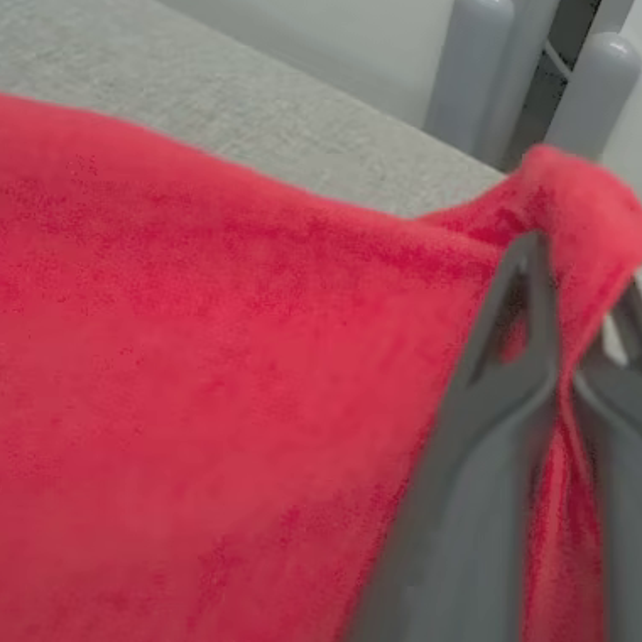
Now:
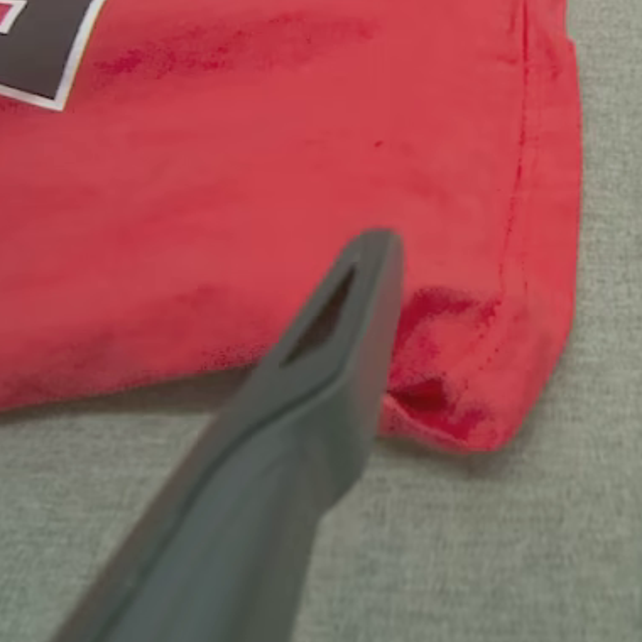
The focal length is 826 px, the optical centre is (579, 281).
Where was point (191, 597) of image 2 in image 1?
on the gripper
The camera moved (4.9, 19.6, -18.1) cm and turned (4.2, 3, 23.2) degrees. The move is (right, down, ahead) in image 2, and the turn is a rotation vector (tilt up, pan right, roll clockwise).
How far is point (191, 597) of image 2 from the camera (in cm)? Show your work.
In image 1: it moves with the camera, so can't triangulate
Estimated depth ≈ 6.2 cm
